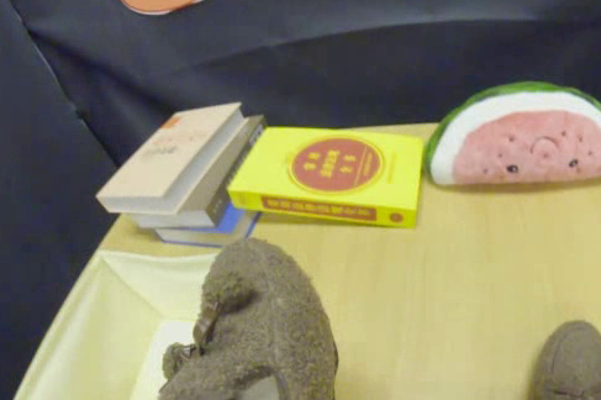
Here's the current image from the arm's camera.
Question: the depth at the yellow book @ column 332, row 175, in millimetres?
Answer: 543 millimetres

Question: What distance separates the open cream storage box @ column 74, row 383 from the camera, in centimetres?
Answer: 33.0 centimetres

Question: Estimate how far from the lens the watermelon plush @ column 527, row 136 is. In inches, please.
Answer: 17.6 inches

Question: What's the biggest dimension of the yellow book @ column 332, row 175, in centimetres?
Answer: 26.3 centimetres

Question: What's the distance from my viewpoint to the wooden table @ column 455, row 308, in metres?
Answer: 0.412 metres

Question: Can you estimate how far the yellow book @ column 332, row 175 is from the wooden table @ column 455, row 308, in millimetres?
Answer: 263 millimetres

